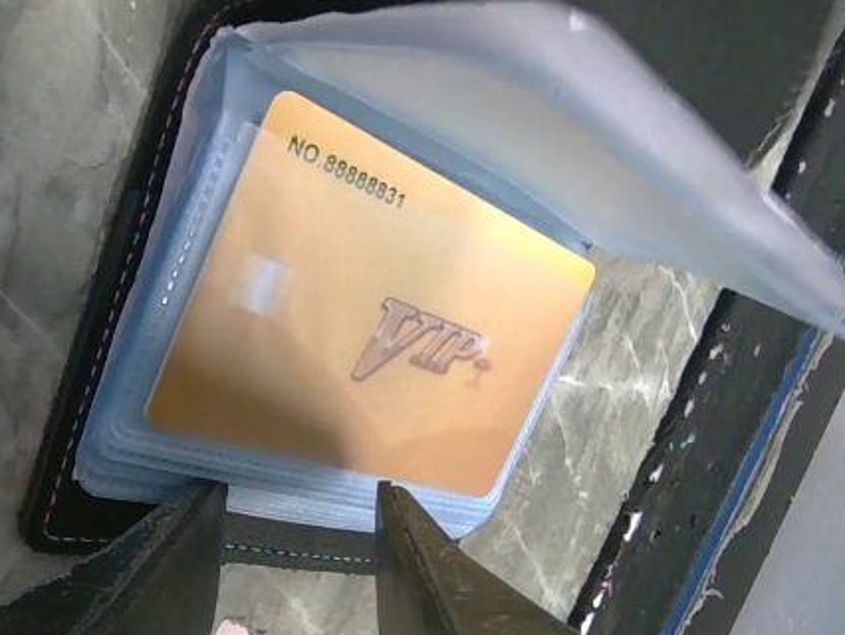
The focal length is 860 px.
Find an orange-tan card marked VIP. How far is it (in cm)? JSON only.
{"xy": [381, 306], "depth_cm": 14.7}
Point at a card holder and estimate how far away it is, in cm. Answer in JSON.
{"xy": [726, 36], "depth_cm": 21.7}
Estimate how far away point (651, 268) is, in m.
0.23
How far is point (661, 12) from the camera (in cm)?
19.7
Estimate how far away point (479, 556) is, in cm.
22.0
